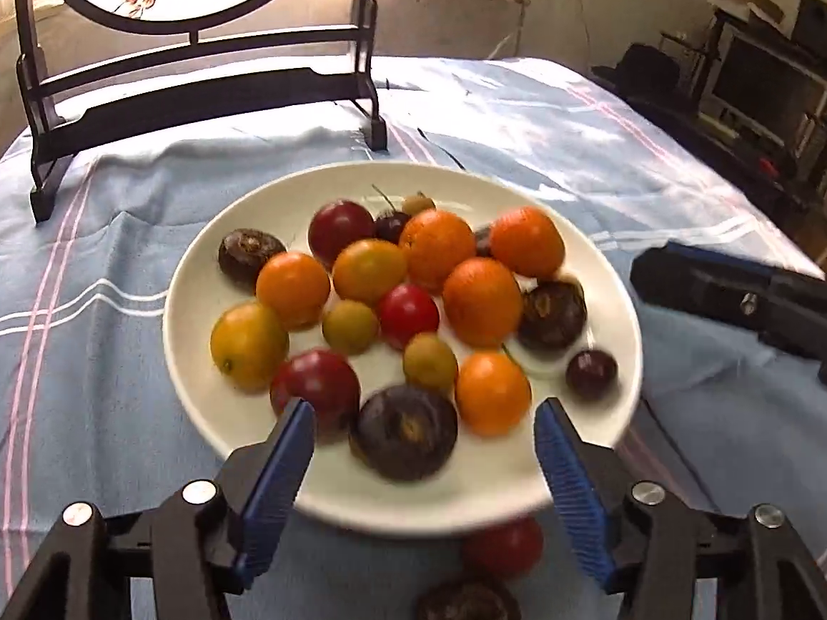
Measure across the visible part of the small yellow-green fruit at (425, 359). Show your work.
Physical size ≈ 2.7 cm
Endpoints: (403, 351), (457, 371)
Size in pixels = √((457 - 403)² + (371 - 351)²) = 58 px
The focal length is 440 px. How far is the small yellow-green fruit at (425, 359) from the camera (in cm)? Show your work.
Depth = focal length · physical size / size in pixels = 440 · 2.7 / 58 = 20.5 cm
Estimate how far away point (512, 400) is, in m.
0.186
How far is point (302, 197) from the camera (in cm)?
28.8
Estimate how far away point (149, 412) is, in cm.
18.5
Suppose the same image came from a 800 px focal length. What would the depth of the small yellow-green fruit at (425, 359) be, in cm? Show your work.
Depth = focal length · physical size / size in pixels = 800 · 2.7 / 58 = 37.2 cm
